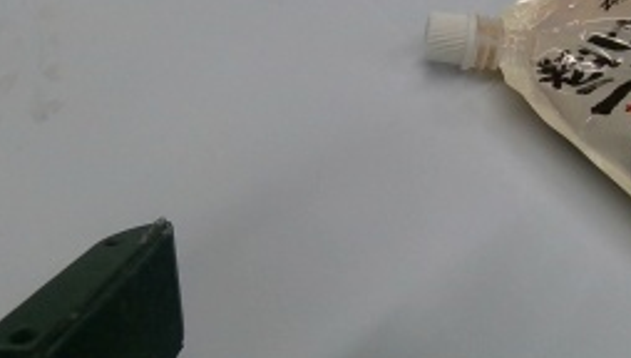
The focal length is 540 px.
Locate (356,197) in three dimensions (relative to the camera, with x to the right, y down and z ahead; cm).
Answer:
(1.3, 0.6, 17.4)

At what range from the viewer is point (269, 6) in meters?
0.245

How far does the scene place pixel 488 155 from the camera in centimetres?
17.6

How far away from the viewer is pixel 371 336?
0.472 ft

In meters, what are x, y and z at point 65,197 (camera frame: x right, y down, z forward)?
(-0.085, 0.007, 0.192)

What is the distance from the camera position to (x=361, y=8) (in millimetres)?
234

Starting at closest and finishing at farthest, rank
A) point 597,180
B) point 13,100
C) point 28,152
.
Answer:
point 597,180, point 28,152, point 13,100

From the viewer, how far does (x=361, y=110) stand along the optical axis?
19.7cm

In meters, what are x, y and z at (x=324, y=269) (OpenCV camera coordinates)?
(0.003, 0.027, 0.159)

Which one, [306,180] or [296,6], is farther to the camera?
[296,6]

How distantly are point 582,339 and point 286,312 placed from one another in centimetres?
8.0

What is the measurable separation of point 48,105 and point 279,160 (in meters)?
0.102

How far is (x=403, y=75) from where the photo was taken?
0.675 ft

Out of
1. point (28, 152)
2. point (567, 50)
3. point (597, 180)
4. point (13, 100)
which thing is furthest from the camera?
point (13, 100)

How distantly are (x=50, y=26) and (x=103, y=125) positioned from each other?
0.256ft

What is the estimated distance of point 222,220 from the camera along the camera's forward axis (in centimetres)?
17.6

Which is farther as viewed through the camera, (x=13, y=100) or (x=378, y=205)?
(x=13, y=100)

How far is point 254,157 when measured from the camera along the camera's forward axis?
191mm

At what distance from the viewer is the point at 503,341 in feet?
0.449

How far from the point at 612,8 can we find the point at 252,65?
141 millimetres

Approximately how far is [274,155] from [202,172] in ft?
0.083

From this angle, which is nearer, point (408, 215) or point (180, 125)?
point (408, 215)

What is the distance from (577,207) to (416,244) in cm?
5.1
